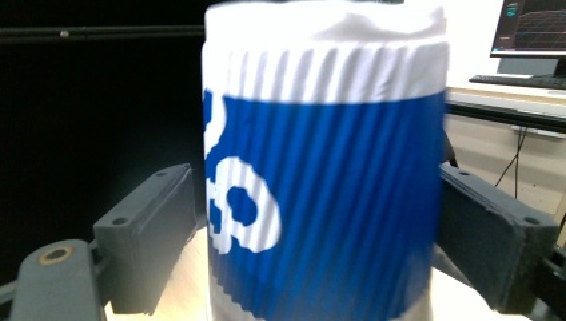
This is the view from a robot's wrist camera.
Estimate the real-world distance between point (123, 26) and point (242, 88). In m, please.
1.206
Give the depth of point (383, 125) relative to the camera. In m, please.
0.060
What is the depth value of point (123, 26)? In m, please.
1.028
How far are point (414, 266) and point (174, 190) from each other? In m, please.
0.067
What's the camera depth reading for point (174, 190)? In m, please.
0.081
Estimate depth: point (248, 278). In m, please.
0.074
